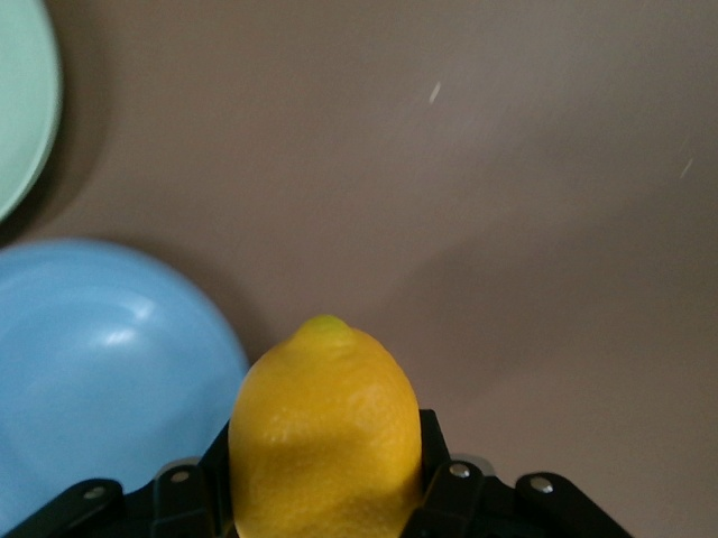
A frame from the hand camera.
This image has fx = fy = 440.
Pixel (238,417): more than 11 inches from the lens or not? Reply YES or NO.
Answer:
NO
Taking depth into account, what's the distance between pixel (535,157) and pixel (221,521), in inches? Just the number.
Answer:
9.4
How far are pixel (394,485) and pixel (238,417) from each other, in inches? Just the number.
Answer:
1.8
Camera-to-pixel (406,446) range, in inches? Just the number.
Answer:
4.7
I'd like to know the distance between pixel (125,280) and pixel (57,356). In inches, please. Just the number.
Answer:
2.4
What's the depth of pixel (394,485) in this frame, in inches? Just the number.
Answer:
4.4
